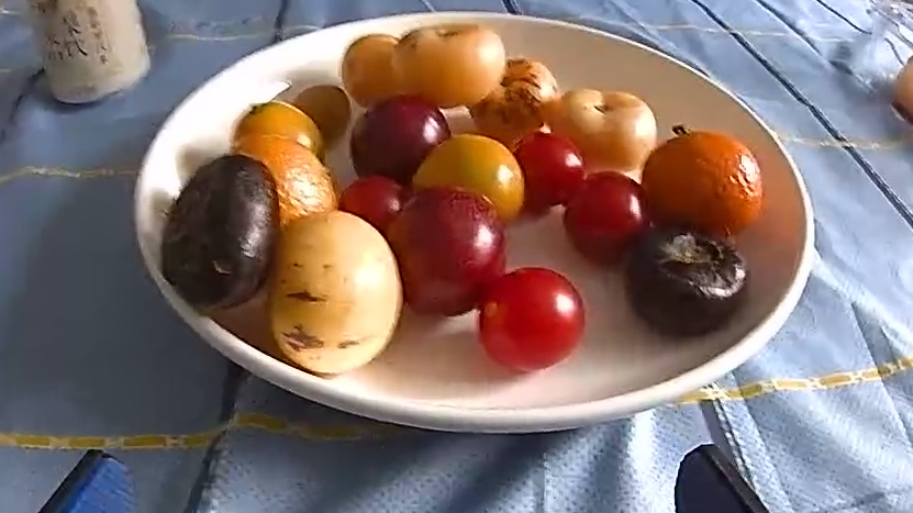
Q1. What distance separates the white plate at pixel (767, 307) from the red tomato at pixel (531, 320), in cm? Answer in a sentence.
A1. The distance of the white plate at pixel (767, 307) from the red tomato at pixel (531, 320) is about 7.7 cm.

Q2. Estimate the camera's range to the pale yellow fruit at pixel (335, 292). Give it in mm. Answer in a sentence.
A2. The estimated depth of the pale yellow fruit at pixel (335, 292) from the camera is 175 mm.

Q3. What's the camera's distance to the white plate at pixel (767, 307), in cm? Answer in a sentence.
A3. The depth of the white plate at pixel (767, 307) is 18.8 cm.

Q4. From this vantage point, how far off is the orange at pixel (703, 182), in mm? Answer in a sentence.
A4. Looking through the camera, the orange at pixel (703, 182) is about 217 mm away.

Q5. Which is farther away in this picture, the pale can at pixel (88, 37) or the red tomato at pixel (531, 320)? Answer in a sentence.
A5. Depth comparison of the pale can at pixel (88, 37) and the red tomato at pixel (531, 320): the farther is the pale can.

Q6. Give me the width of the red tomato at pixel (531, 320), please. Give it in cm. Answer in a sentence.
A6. Edge to edge, the red tomato at pixel (531, 320) spans 3.2 cm.

